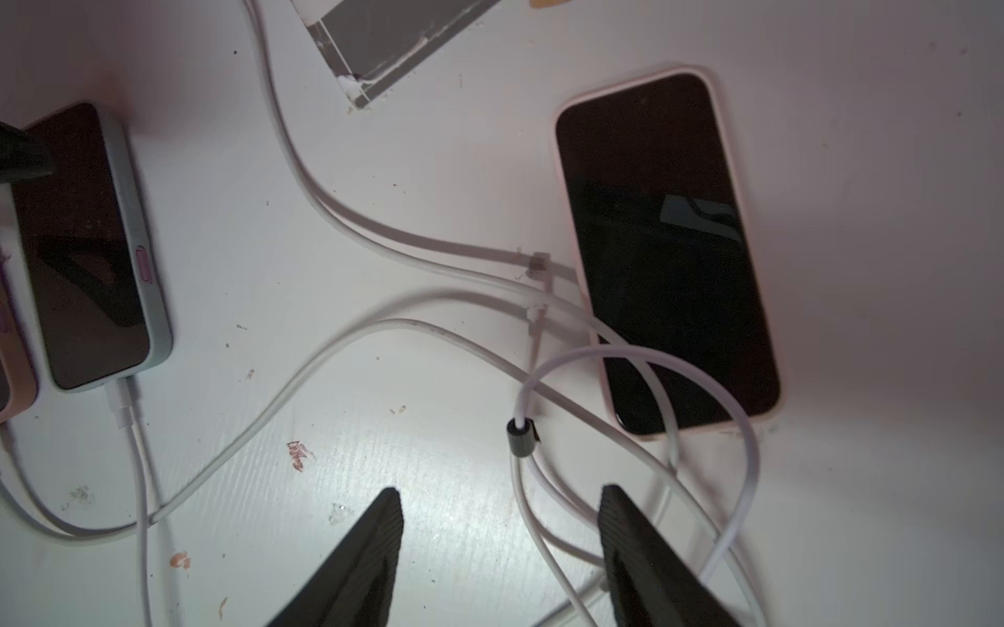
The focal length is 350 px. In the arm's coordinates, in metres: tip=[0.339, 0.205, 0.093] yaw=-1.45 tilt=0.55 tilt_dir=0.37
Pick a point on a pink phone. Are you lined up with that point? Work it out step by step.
Pink phone: at (668, 245)
Where the gripper would land: (517, 441)
Gap right in the image ≈ 0.067 m
Gap up in the image ≈ 0.081 m
Image right, in the arm's axes = (cos(yaw), sin(yaw)) = (cos(-1.45), sin(-1.45)) = (0.121, -0.993)
Image up, in the arm's axes = (-sin(yaw), cos(yaw)) = (0.993, 0.121)
Move = gap right × image right + gap up × image up = 0.067 × (0.121, -0.993) + 0.081 × (0.993, 0.121) = (0.089, -0.057) m
New position = tip + move = (0.339, 0.205) + (0.089, -0.057) = (0.428, 0.148) m
Length of the move = √(0.089² + (-0.057)²) = 0.106 m
Lined up (within 0.02 m)? 0.106 ≥ 0.02, so no
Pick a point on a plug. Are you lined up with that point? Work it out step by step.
Plug: at (120, 404)
Where the gripper would land: (517, 441)
Gap right in the image ≈ -0.225 m
Gap up in the image ≈ 0.004 m
Image right, in the arm's axes = (cos(yaw), sin(yaw)) = (cos(-1.45), sin(-1.45)) = (0.121, -0.993)
Image up, in the arm's axes = (-sin(yaw), cos(yaw)) = (0.993, 0.121)
Move = gap right × image right + gap up × image up = -0.225 × (0.121, -0.993) + 0.004 × (0.993, 0.121) = (-0.023, 0.224) m
New position = tip + move = (0.339, 0.205) + (-0.023, 0.224) = (0.316, 0.429) m
Length of the move = √((-0.023)² + 0.224²) = 0.225 m
Lined up (within 0.02 m)? 0.225 ≥ 0.02, so no
